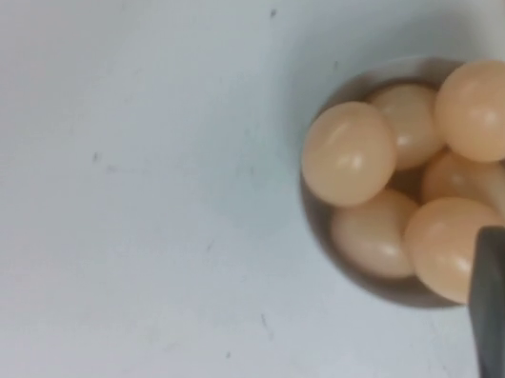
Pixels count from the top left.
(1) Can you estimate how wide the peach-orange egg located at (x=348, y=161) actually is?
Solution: The true width of the peach-orange egg located at (x=348, y=161) is 1.6 inches.
